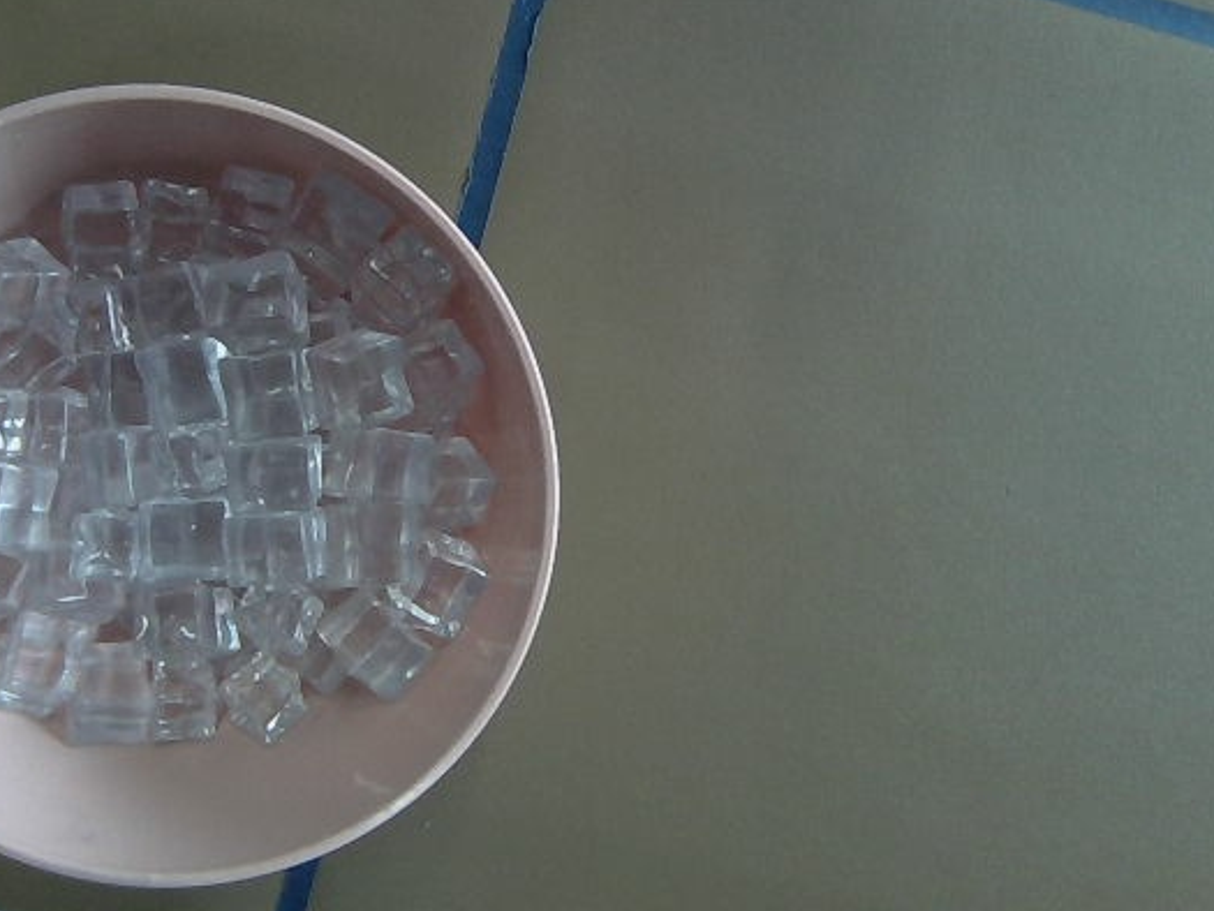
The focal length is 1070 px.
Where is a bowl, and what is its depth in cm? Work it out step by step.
Location: (223, 810)
Opposite edges: (153, 86), (153, 884)
Size in pixels = 884 - 86 = 798 px
Physical size ≈ 20.4 cm
Depth = focal length * physical size / size in pixels = 1070 * 20.4 / 798 = 27.4 cm
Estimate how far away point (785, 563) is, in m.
0.36
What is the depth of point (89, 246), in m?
0.30
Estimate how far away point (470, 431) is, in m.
0.32
